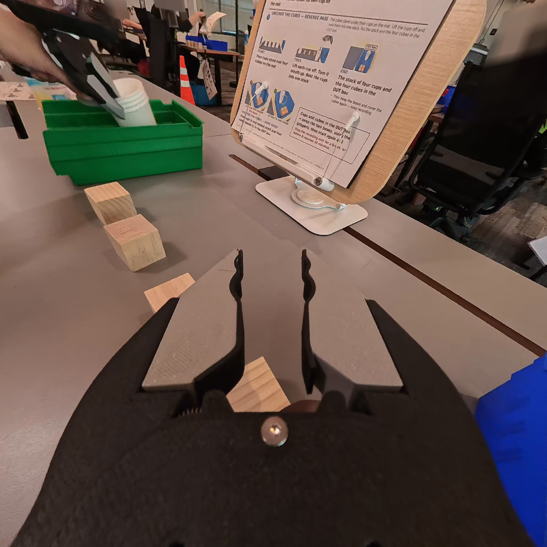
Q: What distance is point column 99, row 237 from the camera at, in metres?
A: Approximately 0.367 m.
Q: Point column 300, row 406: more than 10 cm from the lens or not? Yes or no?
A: Yes
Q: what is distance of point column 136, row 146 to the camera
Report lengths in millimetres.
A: 465 mm.
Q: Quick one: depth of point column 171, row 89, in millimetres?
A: I'd say 3421 mm.
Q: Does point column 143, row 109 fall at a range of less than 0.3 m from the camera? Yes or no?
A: No
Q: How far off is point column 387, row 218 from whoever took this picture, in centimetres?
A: About 50.0 cm from the camera.
